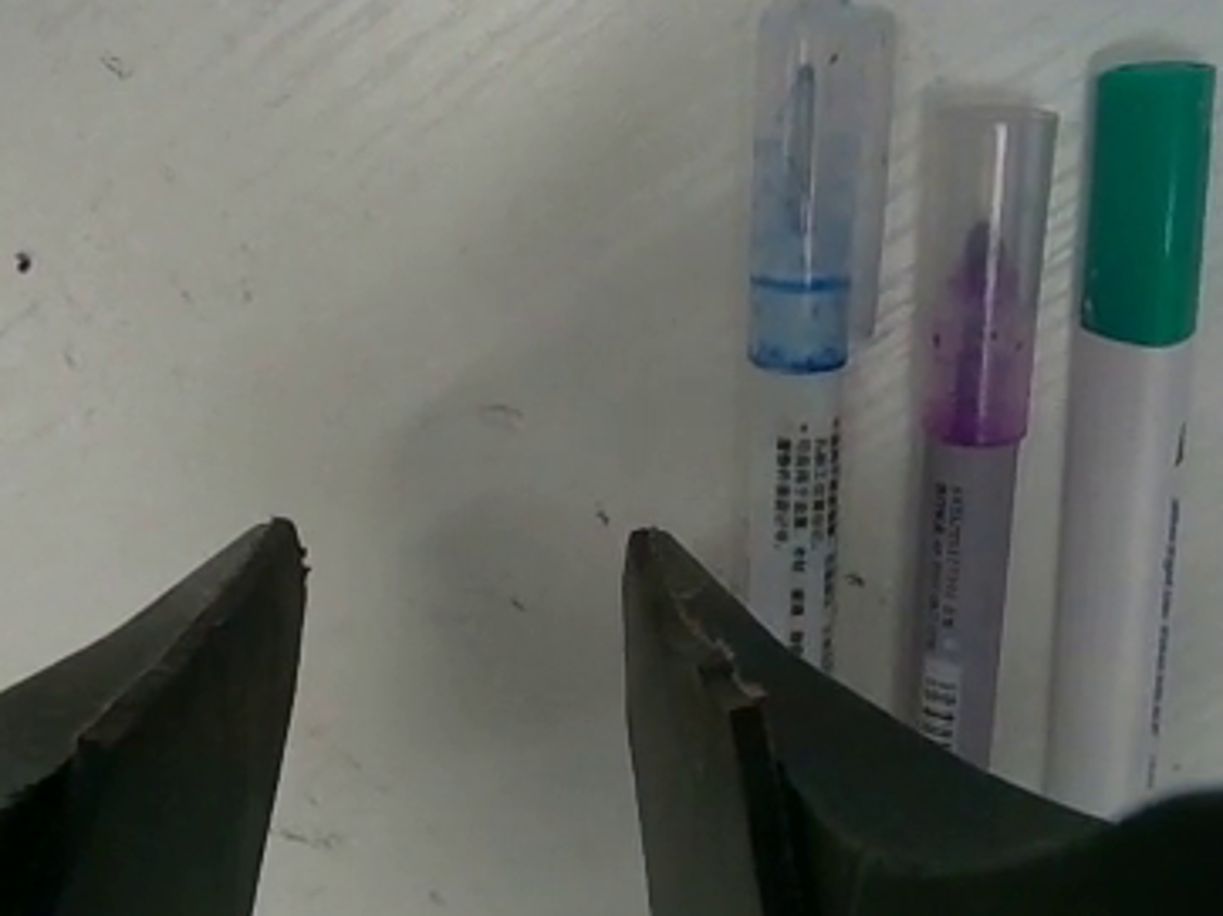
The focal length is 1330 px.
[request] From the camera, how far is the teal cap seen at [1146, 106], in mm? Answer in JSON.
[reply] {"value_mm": 145}
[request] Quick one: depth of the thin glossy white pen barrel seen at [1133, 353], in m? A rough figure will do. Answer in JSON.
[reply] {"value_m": 0.15}
